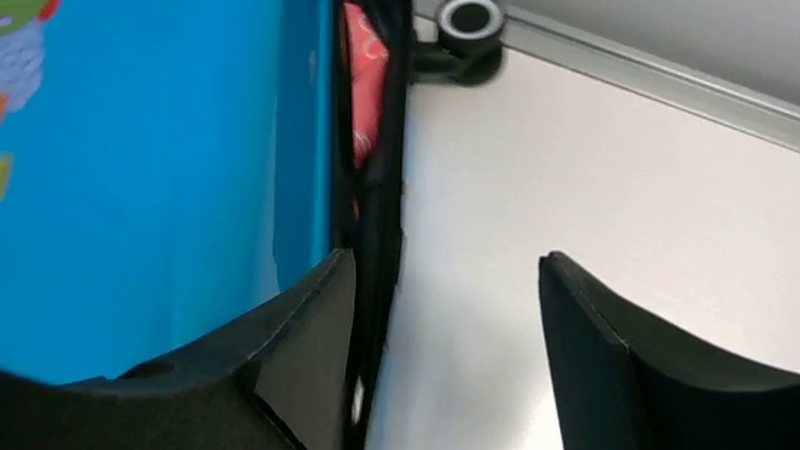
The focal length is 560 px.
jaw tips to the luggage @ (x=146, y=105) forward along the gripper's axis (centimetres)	7.1
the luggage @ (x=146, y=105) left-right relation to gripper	left
